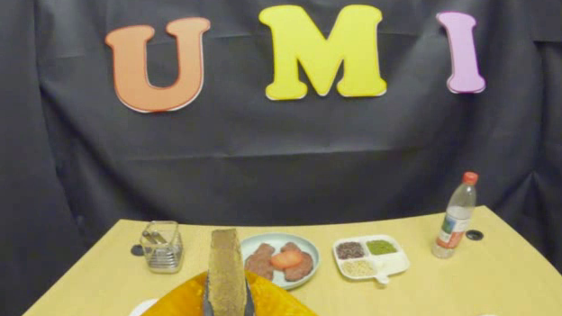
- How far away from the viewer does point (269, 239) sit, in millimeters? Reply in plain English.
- From the lens, point (269, 239) is about 667 mm away.
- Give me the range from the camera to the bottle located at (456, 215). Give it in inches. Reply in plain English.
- Measured from the camera, the bottle located at (456, 215) is 20.8 in away.
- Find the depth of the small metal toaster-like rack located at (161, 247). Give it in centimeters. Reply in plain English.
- In this image, the depth of the small metal toaster-like rack located at (161, 247) is roughly 52.9 cm.
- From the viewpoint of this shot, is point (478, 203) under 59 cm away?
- no
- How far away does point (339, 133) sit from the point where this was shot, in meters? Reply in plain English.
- Along the camera's viewing axis, point (339, 133) is 0.814 m out.
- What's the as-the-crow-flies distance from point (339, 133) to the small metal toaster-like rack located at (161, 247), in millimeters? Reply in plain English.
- The actual distance between point (339, 133) and the small metal toaster-like rack located at (161, 247) is close to 574 mm.
